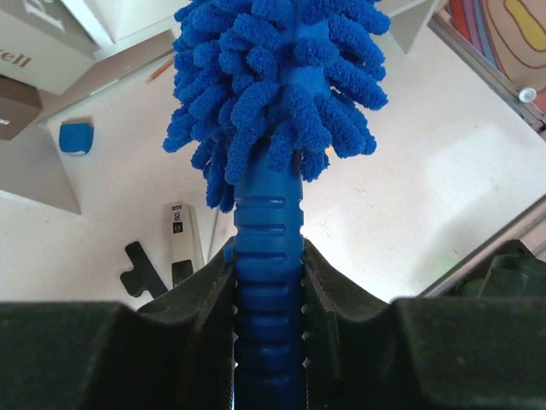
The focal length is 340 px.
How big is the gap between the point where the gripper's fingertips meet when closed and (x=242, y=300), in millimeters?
45

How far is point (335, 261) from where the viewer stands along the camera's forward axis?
0.46 metres

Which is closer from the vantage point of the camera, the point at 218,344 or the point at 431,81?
the point at 218,344

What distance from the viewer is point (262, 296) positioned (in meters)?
0.10

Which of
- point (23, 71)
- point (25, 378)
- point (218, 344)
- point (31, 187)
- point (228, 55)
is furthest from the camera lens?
point (31, 187)

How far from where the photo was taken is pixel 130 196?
0.49 m

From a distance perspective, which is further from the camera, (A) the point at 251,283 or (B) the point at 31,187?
(B) the point at 31,187

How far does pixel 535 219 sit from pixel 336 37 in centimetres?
49.7

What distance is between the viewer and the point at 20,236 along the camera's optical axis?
0.49 m

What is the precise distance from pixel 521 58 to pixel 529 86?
0.155 feet

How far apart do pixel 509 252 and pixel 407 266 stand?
12.8 cm

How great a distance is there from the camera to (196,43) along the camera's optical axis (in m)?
0.11

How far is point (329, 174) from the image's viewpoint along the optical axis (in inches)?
19.14

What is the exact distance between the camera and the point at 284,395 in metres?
0.10

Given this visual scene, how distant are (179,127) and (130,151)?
0.44 metres

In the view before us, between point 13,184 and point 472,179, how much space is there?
0.59 metres

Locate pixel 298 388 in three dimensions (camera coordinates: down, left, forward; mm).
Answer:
(56, -8, 103)

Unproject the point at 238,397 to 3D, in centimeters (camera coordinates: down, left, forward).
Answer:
(6.0, 1.1, 10.3)

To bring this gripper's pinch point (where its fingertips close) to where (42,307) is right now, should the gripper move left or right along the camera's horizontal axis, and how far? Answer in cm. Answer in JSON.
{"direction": "left", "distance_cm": 2.2}

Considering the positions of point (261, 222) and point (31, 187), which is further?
point (31, 187)

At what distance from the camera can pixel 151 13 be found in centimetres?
26.5

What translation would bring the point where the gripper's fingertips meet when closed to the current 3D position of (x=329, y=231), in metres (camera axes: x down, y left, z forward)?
(0.019, -0.080, 0.319)

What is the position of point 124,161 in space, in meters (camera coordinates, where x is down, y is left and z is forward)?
(-0.065, 0.225, 0.506)

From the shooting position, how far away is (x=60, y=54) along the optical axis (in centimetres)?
22.0

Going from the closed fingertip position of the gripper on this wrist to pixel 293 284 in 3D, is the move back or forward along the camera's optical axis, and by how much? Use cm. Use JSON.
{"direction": "back", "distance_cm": 4.1}

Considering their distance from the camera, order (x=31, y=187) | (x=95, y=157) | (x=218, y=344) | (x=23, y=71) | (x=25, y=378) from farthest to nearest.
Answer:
(x=95, y=157), (x=31, y=187), (x=23, y=71), (x=218, y=344), (x=25, y=378)

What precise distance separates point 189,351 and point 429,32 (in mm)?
623
